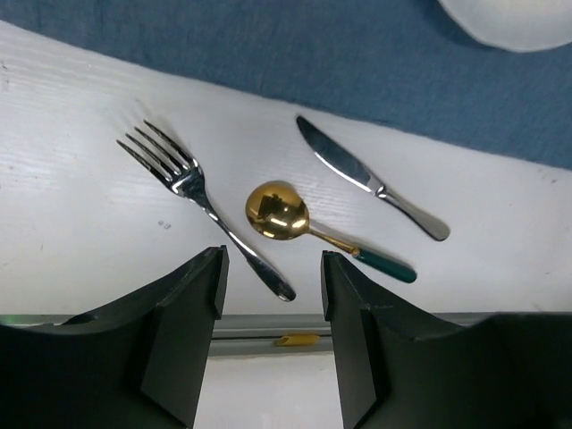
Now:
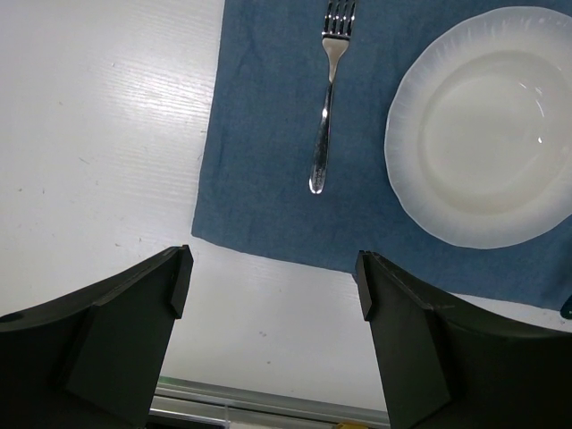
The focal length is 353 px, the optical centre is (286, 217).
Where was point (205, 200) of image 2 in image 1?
out of view
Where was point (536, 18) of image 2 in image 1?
out of view
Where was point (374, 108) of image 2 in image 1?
out of view
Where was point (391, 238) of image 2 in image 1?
[372, 38]
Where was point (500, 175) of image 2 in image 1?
out of view
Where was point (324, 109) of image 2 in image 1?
out of view
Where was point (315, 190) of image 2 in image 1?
out of view
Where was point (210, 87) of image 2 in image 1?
out of view
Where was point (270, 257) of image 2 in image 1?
[156, 72]
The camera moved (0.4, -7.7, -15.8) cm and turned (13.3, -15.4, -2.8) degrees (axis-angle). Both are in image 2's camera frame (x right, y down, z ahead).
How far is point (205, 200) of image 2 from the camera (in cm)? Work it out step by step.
Match in image 1: out of view, so can't triangulate
Depth by eye ≈ 35.8 cm
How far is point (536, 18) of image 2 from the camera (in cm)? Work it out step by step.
Match in image 1: out of view, so can't triangulate
Depth by eye ≈ 28.6 cm
